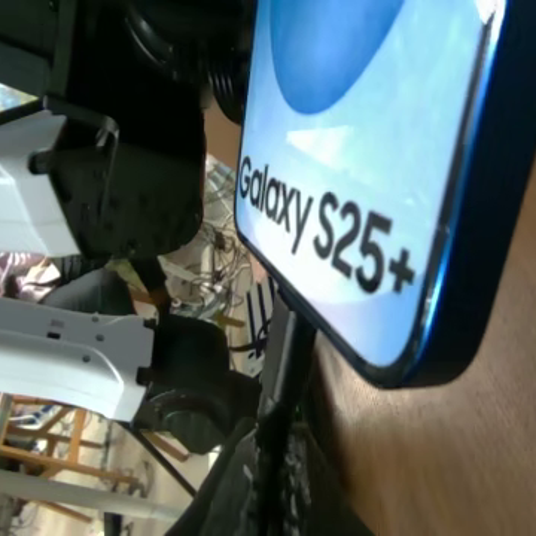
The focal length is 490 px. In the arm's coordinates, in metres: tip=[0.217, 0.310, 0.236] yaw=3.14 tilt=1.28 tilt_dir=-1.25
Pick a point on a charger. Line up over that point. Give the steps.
Charger: at (280, 365)
Spot straight below the gripper: right of the image
Error right in the image ≈ 0.016 m (measured in the arm's xy plane; from this camera angle, the point appears left of the landing spot)
Error up in the image ≈ 0.005 m
Image right, in the arm's axes = (cos(yaw), sin(yaw)) = (cos(3.14), sin(3.14)) = (-1.000, 0.002)
Image up, in the arm's axes = (-sin(yaw), cos(yaw)) = (-0.002, -1.000)
Move = error right × image right + error up × image up = 0.016 × (-1.000, 0.002) + 0.005 × (-0.002, -1.000) = (-0.016, -0.005) m
Target = tip + move = (0.217, 0.310) + (-0.016, -0.005) = (0.201, 0.305) m
Distance to move = √((-0.016)² + (-0.005)²) = 0.017 m
Already lined up (within 0.02 m)? 0.017 < 0.02, so yes
